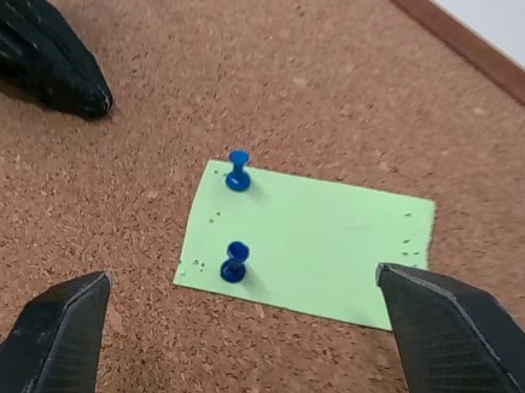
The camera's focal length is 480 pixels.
[request] If the image were wrongly displayed as its mirror image, which way would one look from the blue pushpin to find the green note, right or left?
[reply] left
[request] If the arm carries something sideways from the green note to the blue pushpin, which direction does it move across the picture, left or right?
[reply] left
